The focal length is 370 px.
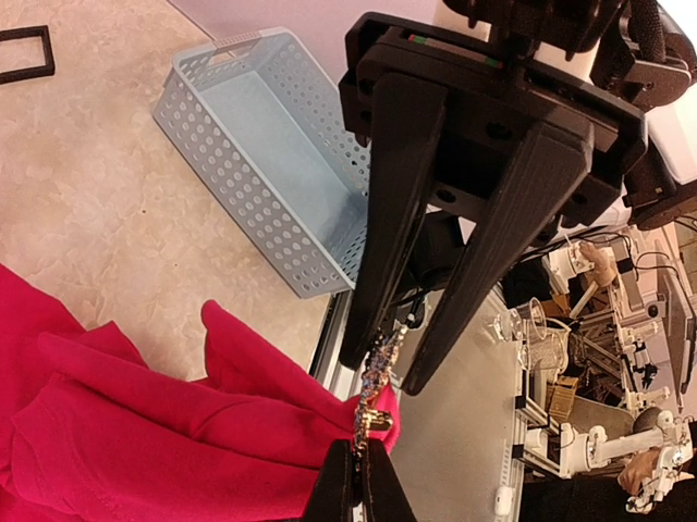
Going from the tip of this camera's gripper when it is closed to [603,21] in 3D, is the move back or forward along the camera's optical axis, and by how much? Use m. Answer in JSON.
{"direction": "back", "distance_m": 0.041}

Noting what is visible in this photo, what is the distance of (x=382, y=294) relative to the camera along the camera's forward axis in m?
0.095

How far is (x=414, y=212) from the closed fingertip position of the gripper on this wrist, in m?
0.066

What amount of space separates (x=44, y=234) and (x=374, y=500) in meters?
0.319

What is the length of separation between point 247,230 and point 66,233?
0.185m

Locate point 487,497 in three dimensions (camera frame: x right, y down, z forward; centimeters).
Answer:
(24.7, 42.4, 55.2)

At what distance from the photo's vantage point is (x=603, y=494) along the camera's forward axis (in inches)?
25.76

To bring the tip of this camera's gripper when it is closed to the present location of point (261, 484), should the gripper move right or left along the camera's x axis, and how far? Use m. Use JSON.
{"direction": "left", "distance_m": 0.024}

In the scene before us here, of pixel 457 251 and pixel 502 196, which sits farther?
pixel 457 251

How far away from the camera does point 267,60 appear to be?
0.463m

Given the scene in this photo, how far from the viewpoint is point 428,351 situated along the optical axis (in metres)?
0.094

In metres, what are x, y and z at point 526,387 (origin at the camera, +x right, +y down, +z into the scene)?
(0.416, 0.302, 0.787)

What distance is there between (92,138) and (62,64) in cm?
10.2

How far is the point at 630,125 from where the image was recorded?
0.286 feet

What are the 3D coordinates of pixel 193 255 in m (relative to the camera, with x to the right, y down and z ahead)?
(-0.147, -0.003, 0.345)

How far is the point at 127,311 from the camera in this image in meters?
0.283

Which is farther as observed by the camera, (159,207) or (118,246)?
(159,207)

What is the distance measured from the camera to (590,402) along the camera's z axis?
52.60 inches

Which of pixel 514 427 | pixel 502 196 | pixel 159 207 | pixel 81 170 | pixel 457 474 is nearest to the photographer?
pixel 502 196

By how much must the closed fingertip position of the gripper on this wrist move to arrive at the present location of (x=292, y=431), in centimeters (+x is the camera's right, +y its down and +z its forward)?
(-1.6, -0.3, 0.8)

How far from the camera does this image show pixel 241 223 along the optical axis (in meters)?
0.390

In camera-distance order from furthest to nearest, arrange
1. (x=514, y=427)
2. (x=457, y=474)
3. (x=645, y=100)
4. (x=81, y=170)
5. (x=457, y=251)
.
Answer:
1. (x=514, y=427)
2. (x=457, y=474)
3. (x=457, y=251)
4. (x=81, y=170)
5. (x=645, y=100)

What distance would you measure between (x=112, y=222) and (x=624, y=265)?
0.815 metres

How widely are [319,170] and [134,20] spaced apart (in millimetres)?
327

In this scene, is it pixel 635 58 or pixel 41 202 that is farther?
pixel 41 202

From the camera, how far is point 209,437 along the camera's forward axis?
0.342 feet

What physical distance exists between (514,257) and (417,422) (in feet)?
1.527
